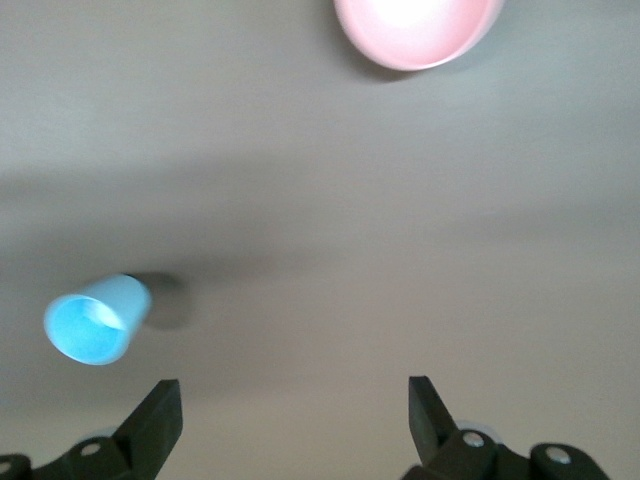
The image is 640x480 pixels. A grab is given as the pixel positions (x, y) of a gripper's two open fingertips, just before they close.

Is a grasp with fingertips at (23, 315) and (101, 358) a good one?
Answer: No

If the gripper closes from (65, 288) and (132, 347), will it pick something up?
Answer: Yes

